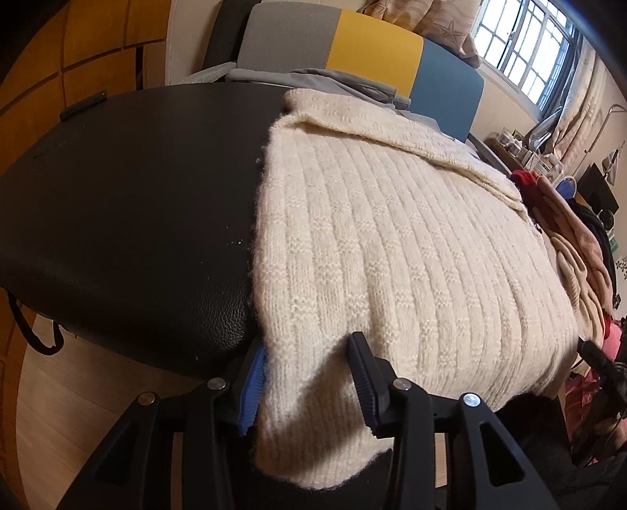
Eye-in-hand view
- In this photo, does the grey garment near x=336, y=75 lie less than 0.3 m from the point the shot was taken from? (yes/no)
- no
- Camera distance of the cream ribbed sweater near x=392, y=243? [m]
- 0.162 m
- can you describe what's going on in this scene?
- a cream knitted item is draped over a black padded surface, with black gripper fingers right at its near edge. behind it there's a grey, yellow and blue panel with grey fabric in front. a bright window with bars is at the upper right, and there's a pile of clothes or fabric on the right side.
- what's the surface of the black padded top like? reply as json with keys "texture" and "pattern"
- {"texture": "leathery, slightly grained", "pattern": "plain"}
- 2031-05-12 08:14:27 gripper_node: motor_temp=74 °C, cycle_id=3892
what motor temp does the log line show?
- 74 °c
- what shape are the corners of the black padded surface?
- the corner in view is rounded.
